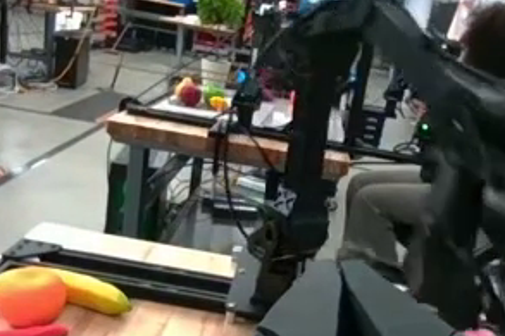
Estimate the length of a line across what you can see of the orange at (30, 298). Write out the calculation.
Actual size ≈ 6.5 cm
Opposite edges: (26, 269), (35, 324)
Apparent size = sqrt((35 - 26)^2 + (324 - 269)^2) = 56 px
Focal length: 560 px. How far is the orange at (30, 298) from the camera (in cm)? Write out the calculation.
Distance = focal length * actual size / apparent size = 560 * 6.5 / 56 = 65.0 cm
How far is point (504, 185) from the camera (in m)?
0.508
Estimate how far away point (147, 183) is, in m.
1.996
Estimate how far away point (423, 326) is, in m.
0.076
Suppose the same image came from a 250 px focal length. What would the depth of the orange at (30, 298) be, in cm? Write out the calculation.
Distance = focal length * actual size / apparent size = 250 * 6.5 / 56 = 29.0 cm
